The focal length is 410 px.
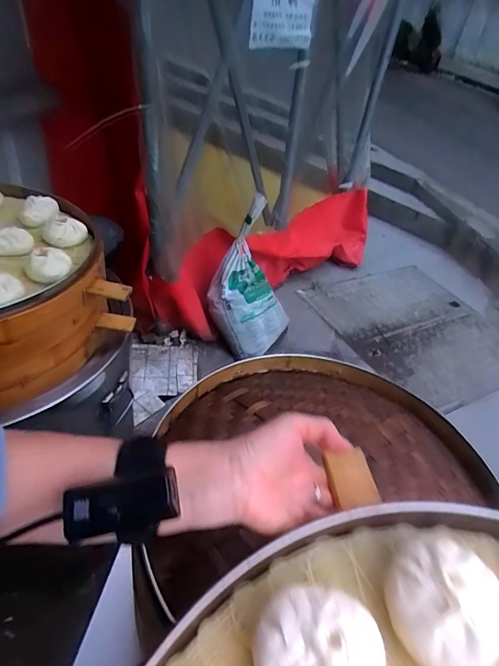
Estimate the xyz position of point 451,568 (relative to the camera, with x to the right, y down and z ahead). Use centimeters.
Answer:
(13.7, 15.9, 27.9)

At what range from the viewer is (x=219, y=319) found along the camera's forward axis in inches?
71.72

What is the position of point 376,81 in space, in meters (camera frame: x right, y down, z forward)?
(0.713, -1.415, 2.327)

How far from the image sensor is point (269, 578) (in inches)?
12.22

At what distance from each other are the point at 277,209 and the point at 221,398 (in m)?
1.706

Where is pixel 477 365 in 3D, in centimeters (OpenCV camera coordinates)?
(121.6, 17.0, 220.3)

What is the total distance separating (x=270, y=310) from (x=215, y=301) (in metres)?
0.242

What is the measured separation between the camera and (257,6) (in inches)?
58.11

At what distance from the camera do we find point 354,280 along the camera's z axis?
266.4cm

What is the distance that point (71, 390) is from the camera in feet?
2.309

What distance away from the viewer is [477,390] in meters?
2.032

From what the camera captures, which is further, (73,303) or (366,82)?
(366,82)

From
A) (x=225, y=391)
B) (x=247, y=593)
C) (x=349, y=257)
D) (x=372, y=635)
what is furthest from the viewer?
(x=349, y=257)

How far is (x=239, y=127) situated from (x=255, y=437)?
2.053 m

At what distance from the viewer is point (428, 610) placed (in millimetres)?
266

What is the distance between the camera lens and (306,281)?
251.6 cm

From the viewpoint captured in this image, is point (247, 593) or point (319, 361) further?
point (319, 361)

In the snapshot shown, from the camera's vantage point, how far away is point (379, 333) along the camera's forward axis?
2258 mm

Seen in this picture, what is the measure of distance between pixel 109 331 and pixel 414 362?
1.723m

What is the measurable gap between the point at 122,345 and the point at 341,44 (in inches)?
74.96

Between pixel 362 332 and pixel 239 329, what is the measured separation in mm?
761

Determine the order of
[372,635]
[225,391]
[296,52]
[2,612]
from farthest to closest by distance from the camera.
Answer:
1. [296,52]
2. [2,612]
3. [225,391]
4. [372,635]
